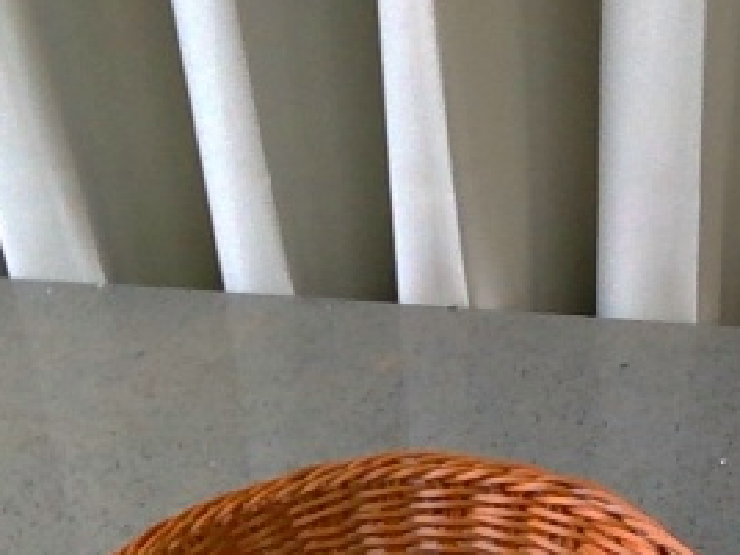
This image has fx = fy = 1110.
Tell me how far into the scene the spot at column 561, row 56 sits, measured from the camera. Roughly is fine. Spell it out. Sixty-five centimetres.
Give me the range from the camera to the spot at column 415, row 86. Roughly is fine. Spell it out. Sixty-four centimetres.
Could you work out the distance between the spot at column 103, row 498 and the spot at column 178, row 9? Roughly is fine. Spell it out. Twenty-eight centimetres.
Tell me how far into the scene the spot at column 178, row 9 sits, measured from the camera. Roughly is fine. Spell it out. Sixty-seven centimetres.
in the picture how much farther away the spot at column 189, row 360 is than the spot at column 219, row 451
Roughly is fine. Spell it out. Ten centimetres.
